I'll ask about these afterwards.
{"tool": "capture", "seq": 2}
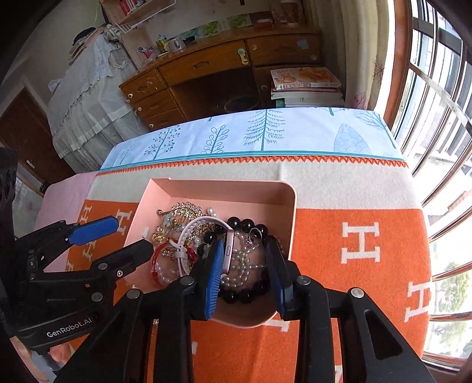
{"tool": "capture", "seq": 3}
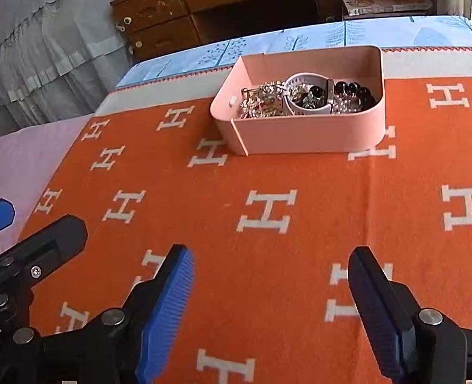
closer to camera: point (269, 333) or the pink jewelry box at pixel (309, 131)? point (269, 333)
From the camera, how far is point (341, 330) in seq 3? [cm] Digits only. 21.4
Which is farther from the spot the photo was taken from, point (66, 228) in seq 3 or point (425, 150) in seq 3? point (425, 150) in seq 3
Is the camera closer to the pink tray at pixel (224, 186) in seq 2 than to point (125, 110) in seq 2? Yes.
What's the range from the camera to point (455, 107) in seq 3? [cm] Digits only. 30.2
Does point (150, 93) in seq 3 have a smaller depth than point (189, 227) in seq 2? No.
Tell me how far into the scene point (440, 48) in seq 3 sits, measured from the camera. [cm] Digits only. 37.6
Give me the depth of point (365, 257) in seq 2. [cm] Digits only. 15.7
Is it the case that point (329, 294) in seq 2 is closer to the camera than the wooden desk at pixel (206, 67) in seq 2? Yes.
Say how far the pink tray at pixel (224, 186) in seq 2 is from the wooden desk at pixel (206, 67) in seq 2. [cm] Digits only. 93.8
